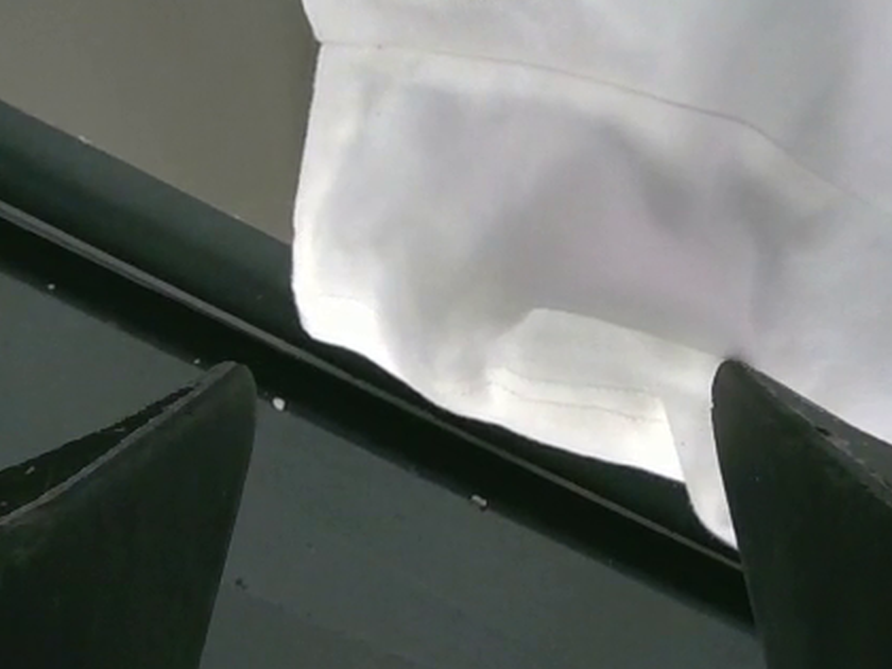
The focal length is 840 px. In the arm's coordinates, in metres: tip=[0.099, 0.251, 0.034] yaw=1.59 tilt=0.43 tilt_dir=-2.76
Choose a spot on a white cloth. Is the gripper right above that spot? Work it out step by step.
White cloth: pixel (765, 58)
Spot straight below the gripper: (501, 318)
Error right in the image ≈ 0.044 m
Error up in the image ≈ 0.054 m
Image right, in the arm's axes = (cos(yaw), sin(yaw)) = (cos(1.59), sin(1.59)) = (-0.019, 1.000)
Image up, in the arm's axes = (-sin(yaw), cos(yaw)) = (-1.000, -0.019)
Move = error right × image right + error up × image up = 0.044 × (-0.019, 1.000) + 0.054 × (-1.000, -0.019) = (-0.055, 0.043) m
Target = tip + move = (0.099, 0.251) + (-0.055, 0.043) = (0.044, 0.294) m
Length of the move = √((-0.055)² + 0.043²) = 0.070 m
Lined up (within 0.02 m)? 0.070 ≥ 0.02, so no
